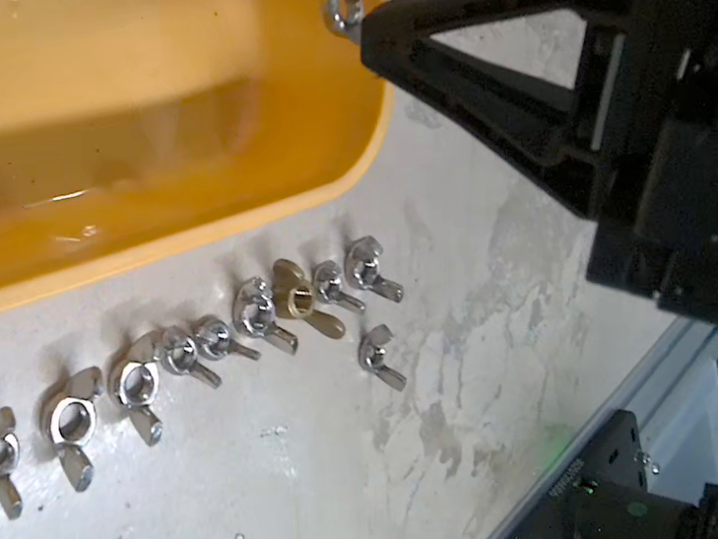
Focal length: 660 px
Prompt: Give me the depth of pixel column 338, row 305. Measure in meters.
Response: About 0.340 m from the camera.

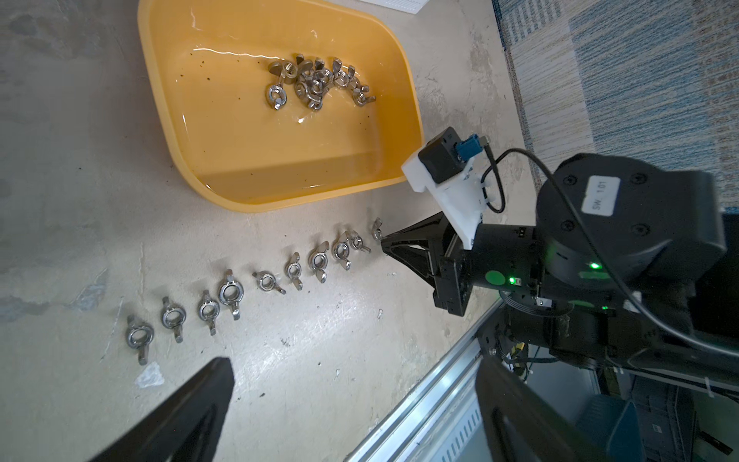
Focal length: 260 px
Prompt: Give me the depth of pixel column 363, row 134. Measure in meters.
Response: About 0.326 m from the camera.

